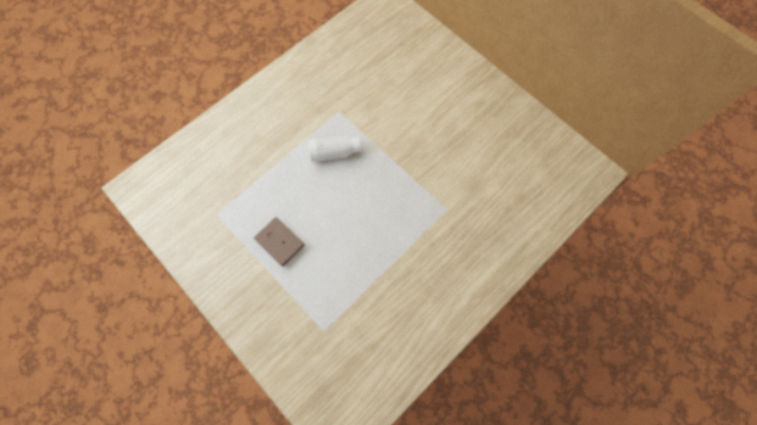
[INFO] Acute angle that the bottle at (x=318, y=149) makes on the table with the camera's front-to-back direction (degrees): 77
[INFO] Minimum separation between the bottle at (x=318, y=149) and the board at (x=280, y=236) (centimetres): 13
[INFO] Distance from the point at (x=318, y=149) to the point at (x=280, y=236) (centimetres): 19
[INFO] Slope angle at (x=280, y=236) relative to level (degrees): 1
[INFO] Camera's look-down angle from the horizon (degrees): 71
